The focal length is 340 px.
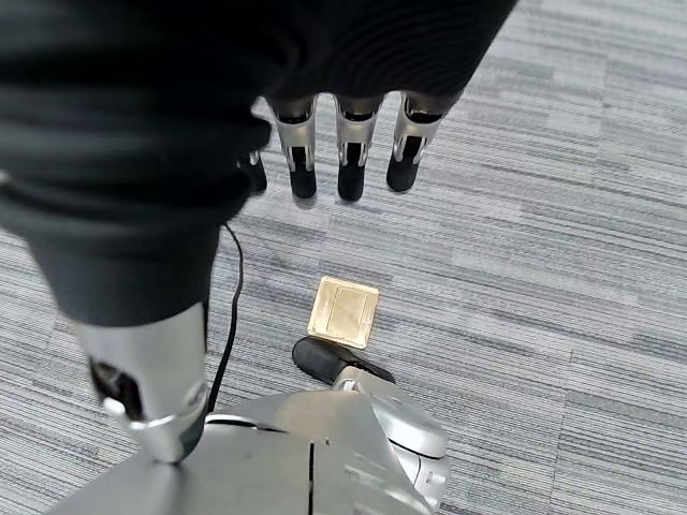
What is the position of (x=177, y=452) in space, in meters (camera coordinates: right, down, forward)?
(-0.043, 0.051, 0.098)

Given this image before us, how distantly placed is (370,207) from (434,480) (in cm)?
45.2

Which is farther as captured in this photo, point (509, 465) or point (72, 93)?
point (509, 465)

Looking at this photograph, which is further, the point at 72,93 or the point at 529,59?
the point at 529,59

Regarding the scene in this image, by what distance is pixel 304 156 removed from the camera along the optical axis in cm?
18.1

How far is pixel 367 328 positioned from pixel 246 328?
0.22 m

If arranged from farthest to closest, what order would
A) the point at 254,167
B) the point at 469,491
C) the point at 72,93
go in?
the point at 469,491
the point at 254,167
the point at 72,93

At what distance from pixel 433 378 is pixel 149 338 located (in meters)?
0.60

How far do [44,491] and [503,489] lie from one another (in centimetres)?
80.8

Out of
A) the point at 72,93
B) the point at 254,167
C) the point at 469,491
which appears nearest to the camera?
the point at 72,93

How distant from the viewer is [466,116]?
66.4 centimetres

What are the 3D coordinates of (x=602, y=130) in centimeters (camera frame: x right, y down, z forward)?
(52.6, -27.4, 64.4)

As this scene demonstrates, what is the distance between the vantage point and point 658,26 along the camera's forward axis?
2.190ft

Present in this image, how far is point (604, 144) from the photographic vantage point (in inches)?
25.20

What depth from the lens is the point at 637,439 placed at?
56.2 cm

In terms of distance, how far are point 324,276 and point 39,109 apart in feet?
1.93

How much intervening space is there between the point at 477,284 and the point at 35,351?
2.738 ft

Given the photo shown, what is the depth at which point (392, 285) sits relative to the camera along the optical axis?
623 mm

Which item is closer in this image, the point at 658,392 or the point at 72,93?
the point at 72,93

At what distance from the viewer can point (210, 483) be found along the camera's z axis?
4.71 inches

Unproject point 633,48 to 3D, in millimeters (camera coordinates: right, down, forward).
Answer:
(616, -452, 665)

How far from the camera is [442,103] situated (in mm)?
114

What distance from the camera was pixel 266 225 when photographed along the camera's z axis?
648 mm
